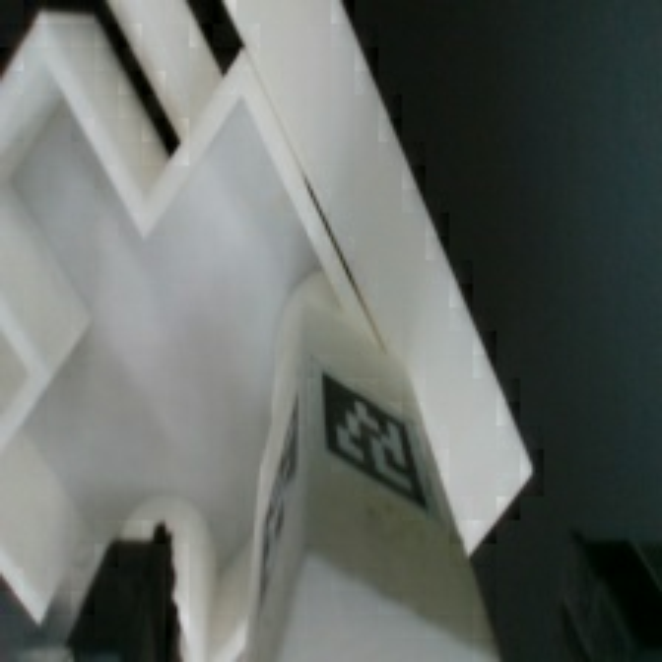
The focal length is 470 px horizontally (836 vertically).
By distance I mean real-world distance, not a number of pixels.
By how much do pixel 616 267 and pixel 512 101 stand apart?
4.9 cm

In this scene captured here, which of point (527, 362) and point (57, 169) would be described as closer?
point (57, 169)

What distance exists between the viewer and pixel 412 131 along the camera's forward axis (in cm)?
14.0

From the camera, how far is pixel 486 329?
6.08 inches

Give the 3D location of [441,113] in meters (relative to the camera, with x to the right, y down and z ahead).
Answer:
(0.032, -0.036, 0.140)

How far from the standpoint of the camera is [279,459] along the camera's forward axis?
0.100 meters

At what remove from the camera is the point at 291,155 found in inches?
4.39

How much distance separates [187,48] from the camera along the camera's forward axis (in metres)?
0.118

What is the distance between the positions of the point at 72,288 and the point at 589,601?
0.138m

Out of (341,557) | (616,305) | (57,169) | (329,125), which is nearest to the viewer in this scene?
(341,557)

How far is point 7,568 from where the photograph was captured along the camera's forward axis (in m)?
0.125

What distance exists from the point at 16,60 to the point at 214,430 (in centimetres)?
7.7

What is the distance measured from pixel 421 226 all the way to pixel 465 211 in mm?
37

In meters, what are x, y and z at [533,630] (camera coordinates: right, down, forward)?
(0.076, 0.066, 0.180)

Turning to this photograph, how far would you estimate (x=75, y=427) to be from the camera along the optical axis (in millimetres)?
146

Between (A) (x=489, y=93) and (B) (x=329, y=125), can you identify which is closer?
(B) (x=329, y=125)

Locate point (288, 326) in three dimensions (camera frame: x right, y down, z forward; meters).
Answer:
(-0.014, 0.000, 0.137)

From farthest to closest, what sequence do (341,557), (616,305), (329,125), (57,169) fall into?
(616,305) > (57,169) > (329,125) > (341,557)

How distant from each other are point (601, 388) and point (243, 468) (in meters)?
0.124

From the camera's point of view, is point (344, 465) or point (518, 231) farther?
point (518, 231)

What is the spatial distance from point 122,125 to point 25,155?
0.117 ft

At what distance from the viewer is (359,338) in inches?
4.67

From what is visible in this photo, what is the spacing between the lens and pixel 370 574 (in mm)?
63
